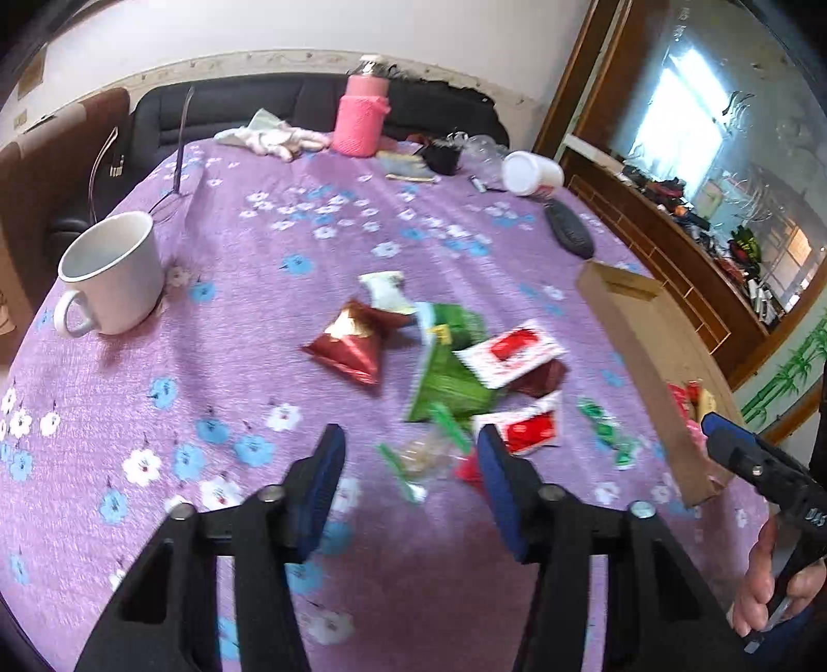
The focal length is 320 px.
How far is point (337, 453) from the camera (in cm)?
10.0
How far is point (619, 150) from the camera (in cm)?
109.2
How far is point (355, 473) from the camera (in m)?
0.162
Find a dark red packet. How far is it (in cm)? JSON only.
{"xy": [349, 346], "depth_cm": 18.7}
